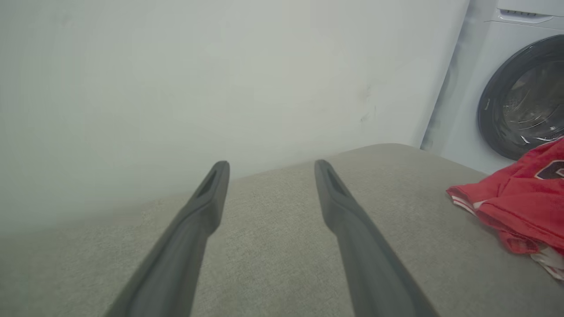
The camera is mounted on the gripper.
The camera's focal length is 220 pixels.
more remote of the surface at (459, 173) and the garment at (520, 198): The surface at (459, 173)
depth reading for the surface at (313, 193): 34.3 cm
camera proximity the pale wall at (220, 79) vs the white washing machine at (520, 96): The pale wall
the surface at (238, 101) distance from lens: 49.5 cm
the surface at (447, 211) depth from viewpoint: 31.3 cm
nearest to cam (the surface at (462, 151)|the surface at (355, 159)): The surface at (355, 159)
